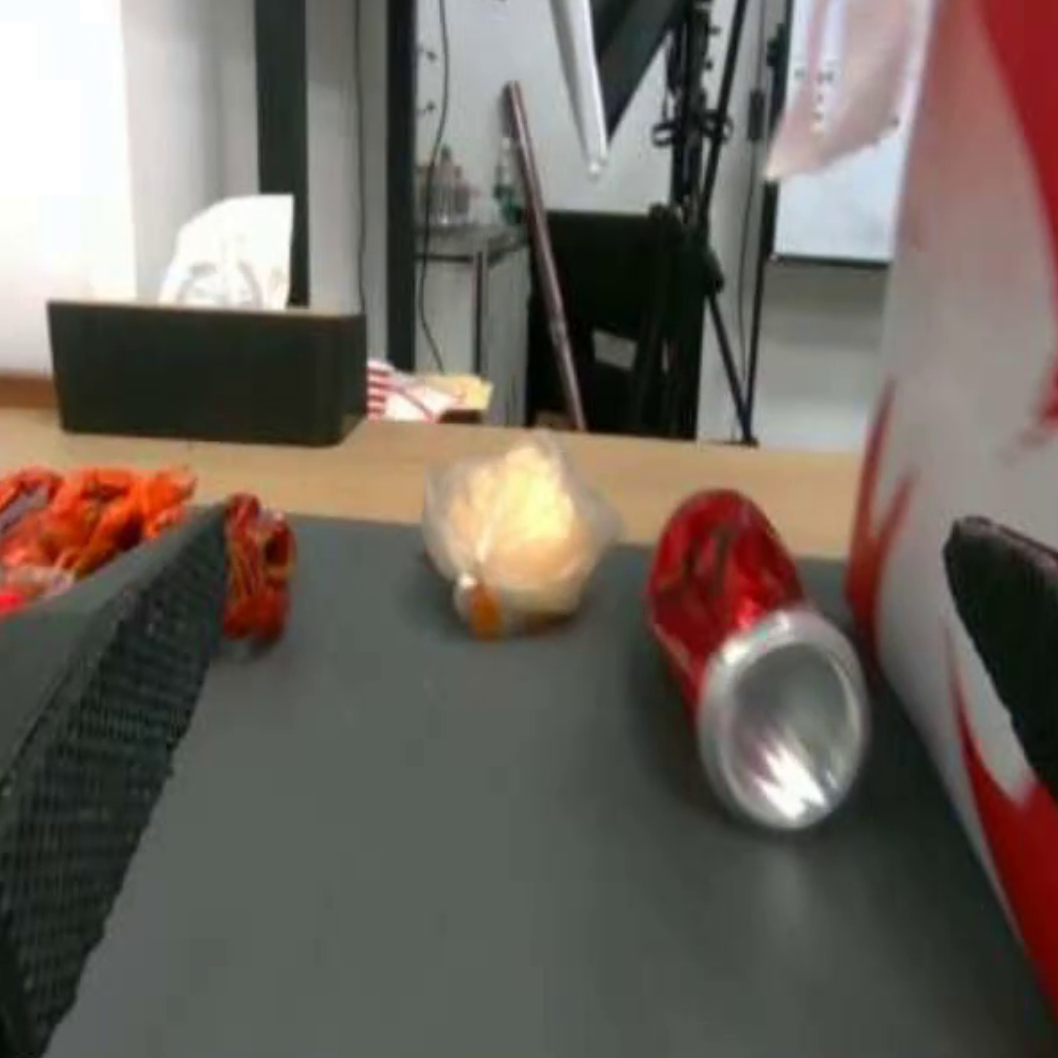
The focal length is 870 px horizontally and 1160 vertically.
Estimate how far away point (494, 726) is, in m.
0.34
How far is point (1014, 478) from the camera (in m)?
0.24
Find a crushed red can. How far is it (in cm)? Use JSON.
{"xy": [769, 676], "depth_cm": 28.6}
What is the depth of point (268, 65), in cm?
84.4
